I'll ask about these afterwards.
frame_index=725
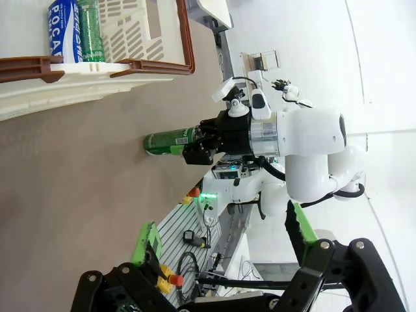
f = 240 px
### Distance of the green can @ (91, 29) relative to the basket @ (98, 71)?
It's about 0.239 meters.

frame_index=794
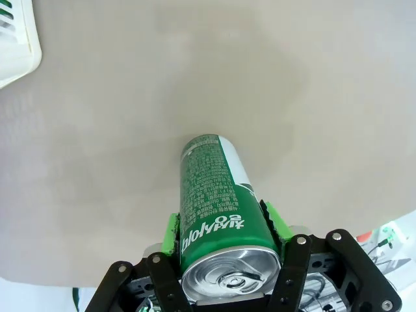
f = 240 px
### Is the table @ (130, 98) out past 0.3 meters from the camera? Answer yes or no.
No

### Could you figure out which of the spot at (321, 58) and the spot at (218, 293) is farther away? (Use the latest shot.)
The spot at (321, 58) sits farther back.

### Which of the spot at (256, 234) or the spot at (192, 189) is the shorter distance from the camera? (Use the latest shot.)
That's the spot at (256, 234).

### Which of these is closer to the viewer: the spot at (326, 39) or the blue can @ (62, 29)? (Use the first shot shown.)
The blue can @ (62, 29), by the look of it.

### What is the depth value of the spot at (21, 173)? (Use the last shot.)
I'd say 0.214 meters.

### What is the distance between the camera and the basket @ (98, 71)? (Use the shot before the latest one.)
It's 0.169 meters away.

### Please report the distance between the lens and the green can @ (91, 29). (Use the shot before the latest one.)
The green can @ (91, 29) sits about 0.322 meters away.

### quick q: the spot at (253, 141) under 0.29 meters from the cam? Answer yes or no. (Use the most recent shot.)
Yes

